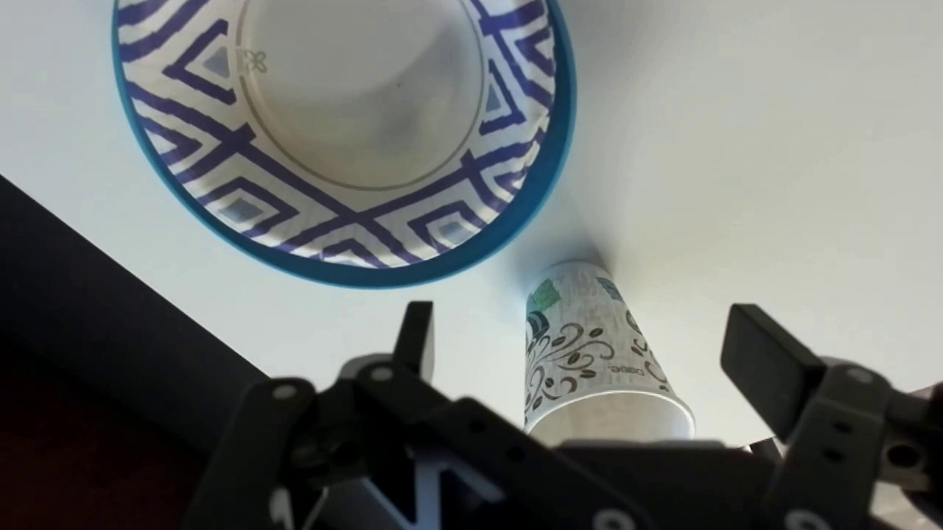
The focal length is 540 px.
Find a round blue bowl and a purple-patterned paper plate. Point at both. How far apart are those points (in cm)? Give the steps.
Round blue bowl: pixel (509, 227), depth ≈ 24.8 cm
Purple-patterned paper plate: pixel (347, 132), depth ≈ 23.8 cm
Difference across the image ≈ 8.3 cm
Depth difference = 24.8 − 23.8 = 1.0 cm
Total distance = √(difference across the image² + depth difference²) = √(8.3² + 1.0²) = 8.4 cm
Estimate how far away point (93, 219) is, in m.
0.315
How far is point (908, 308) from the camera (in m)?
0.384
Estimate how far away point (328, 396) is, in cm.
11.6
